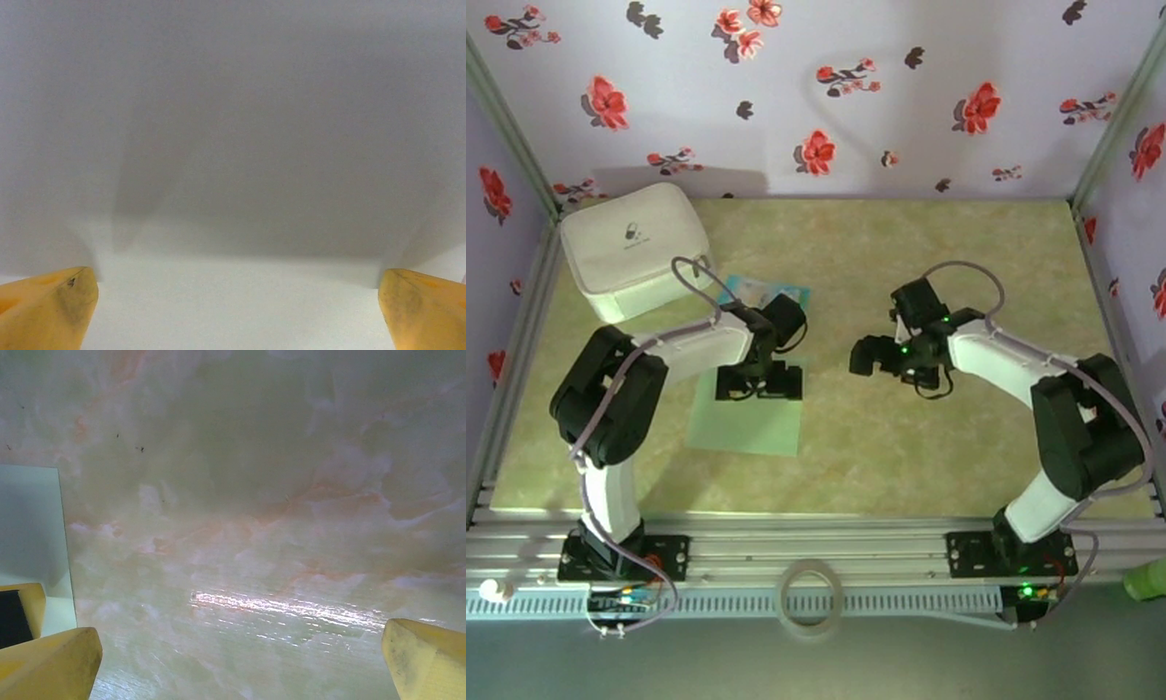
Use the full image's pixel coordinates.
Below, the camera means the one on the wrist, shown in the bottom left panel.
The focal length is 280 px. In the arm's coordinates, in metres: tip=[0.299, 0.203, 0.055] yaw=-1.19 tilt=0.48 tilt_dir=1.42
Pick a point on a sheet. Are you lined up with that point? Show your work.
Sheet: at (29, 525)
Going straight down, the gripper lands at: (277, 586)
Gap right in the image ≈ -0.173 m
Gap up in the image ≈ 0.020 m
Image right, in the arm's axes = (cos(yaw), sin(yaw)) = (cos(-1.19), sin(-1.19)) = (0.372, -0.928)
Image up, in the arm's axes = (-sin(yaw), cos(yaw)) = (0.928, 0.372)
Move = gap right × image right + gap up × image up = -0.173 × (0.372, -0.928) + 0.020 × (0.928, 0.372) = (-0.046, 0.168) m
Target = tip + move = (0.299, 0.203) + (-0.046, 0.168) = (0.253, 0.371) m
Distance to move = √((-0.046)² + 0.168²) = 0.174 m
Lined up (within 0.02 m)? 0.174 ≥ 0.02, so no
